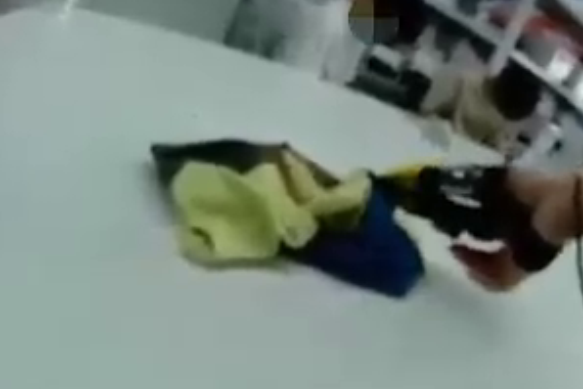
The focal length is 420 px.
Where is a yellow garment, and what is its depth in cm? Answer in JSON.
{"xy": [237, 217], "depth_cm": 32.7}
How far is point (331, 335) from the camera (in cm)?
29.7
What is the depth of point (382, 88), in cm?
231.9
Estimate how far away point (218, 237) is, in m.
0.307
